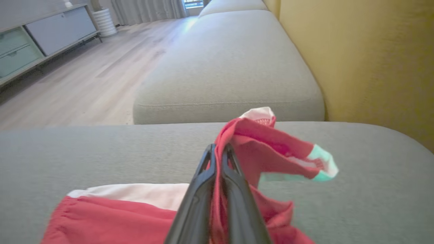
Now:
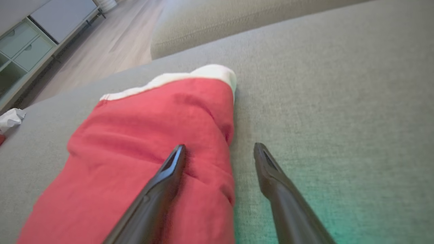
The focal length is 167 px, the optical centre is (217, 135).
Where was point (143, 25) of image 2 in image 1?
[136, 60]
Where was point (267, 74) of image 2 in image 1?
hidden
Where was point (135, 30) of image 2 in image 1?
[127, 63]
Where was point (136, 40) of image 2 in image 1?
[126, 73]
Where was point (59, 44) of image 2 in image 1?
[47, 56]
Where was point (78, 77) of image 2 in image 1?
[57, 94]
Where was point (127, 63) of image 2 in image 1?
[111, 92]
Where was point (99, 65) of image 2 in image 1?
[82, 87]
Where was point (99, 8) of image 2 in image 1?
[98, 33]
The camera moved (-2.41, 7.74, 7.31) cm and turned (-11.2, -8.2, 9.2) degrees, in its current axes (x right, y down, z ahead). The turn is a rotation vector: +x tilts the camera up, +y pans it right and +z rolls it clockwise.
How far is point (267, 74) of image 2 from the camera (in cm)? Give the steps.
In image 1: hidden, so can't triangulate
Depth by eye ≈ 16.0 cm
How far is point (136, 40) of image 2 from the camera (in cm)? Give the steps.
In image 1: (126, 73)
Lens distortion: small
Without the rotation = (126, 73) rotated by (11.2, 8.2, -9.2) degrees = (137, 53)
Shift in y = 53 - 40 = 13 px
Pixels from centre = 53 - 135 = -82 px
Depth = (focal length · move down - pixels from centre · move ahead) / shift = (167 · 7.74 - (-82) · 7.31) / 13 = (1292.58 - (-599.42)) / 13 = 1892 / 13 = 145.5 cm
